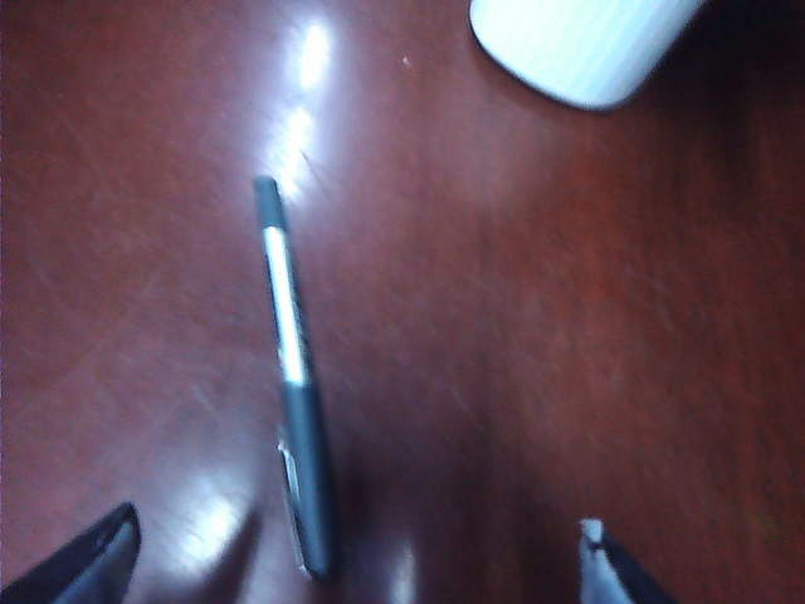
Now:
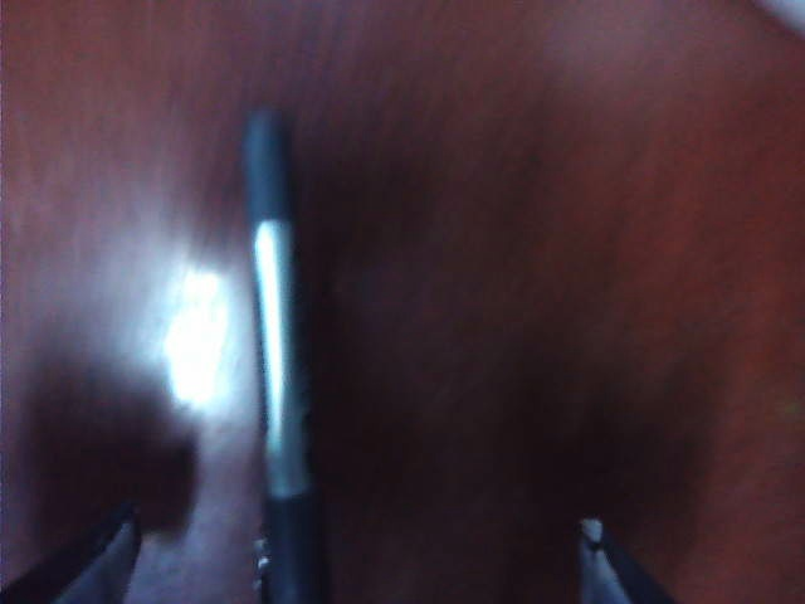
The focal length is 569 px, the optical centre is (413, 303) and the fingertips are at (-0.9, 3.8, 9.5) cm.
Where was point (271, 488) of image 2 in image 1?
[286, 384]
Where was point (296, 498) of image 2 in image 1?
[303, 388]
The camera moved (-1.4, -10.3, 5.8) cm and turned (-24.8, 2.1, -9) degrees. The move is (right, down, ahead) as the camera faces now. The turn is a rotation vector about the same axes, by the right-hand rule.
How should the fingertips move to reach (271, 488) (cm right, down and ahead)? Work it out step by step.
Same point in image 1: (286, 384)
Lens distortion: small
Without the rotation = (286, 384) rotated by (24.8, -2.1, 9) degrees = (266, 109)
Shift in y = 109 - 488 = -379 px
Pixels from centre = 109 - 303 = -194 px
Depth = (focal length * move down - pixels from centre * move ahead) / shift = (569 * (-10.3) - (-194) * 5.8) / (-379) = (-5860.7 - (-1125.2)) / (-379) = -4735.5 / (-379) = 12.5 cm
Right of the camera = (x - centre x) * depth / focal length = (271 - 413) * 12.5 / 569 = -3.1 cm
Down from the camera = (y - centre y) * depth / focal length = (488 - 303) * 12.5 / 569 = 4.1 cm
From the fingertips = (right, down, depth) - fingertips = (-3.1, 4.1, 12.5) - (-0.9, 3.8, 9.5) = (-2.2, 0.3, 3.0) cm
Between the fingers? no
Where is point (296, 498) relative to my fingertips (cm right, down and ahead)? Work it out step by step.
Same point in image 1: (303, 388)
Lens distortion: small
Without the rotation = (303, 388) rotated by (24.8, -2.1, 9) degrees = (284, 116)
Shift in y = 116 - 498 = -382 px
Pixels from centre = 116 - 303 = -187 px
Depth = (focal length * move down - pixels from centre * move ahead) / shift = (569 * (-10.3) - (-187) * 5.8) / (-382) = (-5860.7 - (-1084.6)) / (-382) = -4776.1 / (-382) = 12.5 cm
Right of the camera = (x - centre x) * depth / focal length = (296 - 413) * 12.5 / 569 = -2.6 cm
Down from the camera = (y - centre y) * depth / focal length = (498 - 303) * 12.5 / 569 = 4.3 cm
From the fingertips = (right, down, depth) - fingertips = (-2.6, 4.3, 12.5) - (-0.9, 3.8, 9.5) = (-1.7, 0.5, 3.0) cm
Between the fingers? no
